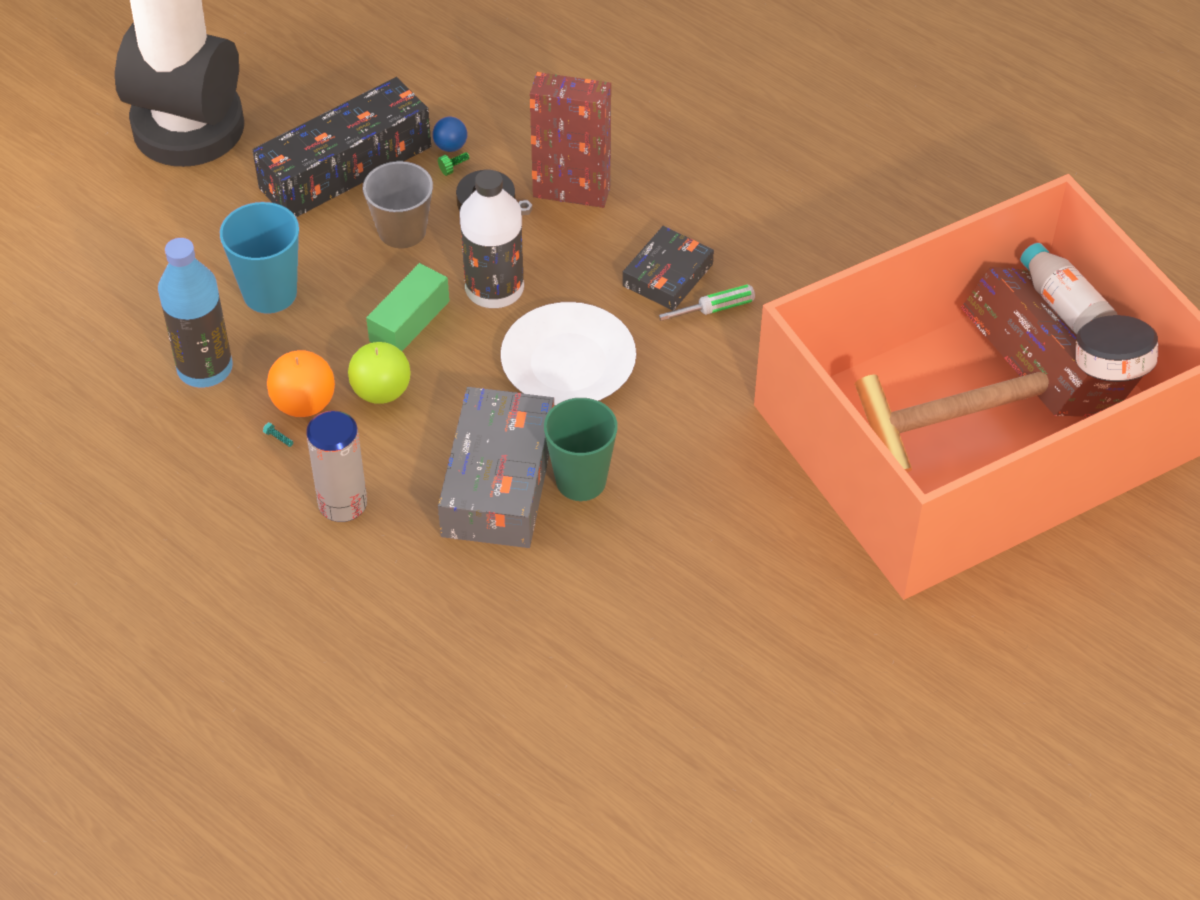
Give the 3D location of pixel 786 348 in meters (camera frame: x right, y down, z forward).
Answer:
(0.197, -0.107, 2.367)

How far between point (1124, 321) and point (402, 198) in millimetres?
858

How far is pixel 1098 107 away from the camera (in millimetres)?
2804

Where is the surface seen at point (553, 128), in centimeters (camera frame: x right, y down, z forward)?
(-5.4, -37.4, 260.8)

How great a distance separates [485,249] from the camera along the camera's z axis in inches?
99.24

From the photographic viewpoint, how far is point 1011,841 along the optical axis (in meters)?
2.181

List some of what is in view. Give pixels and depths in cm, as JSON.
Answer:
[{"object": "ball", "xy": [449, 134], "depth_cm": 272.2}, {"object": "can", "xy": [1116, 348], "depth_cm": 236.5}]

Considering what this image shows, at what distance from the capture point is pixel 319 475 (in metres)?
2.351

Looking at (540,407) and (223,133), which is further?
(223,133)

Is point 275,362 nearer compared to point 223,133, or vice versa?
point 275,362

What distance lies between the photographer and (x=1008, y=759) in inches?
88.06

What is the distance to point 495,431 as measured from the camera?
7.925 ft

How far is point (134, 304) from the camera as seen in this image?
102.44 inches

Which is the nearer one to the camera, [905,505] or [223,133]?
[905,505]

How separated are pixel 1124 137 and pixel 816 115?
15.00 inches

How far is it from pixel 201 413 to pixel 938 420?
0.815m

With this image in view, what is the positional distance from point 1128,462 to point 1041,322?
18.2 centimetres

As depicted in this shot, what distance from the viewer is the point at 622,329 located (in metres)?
2.556
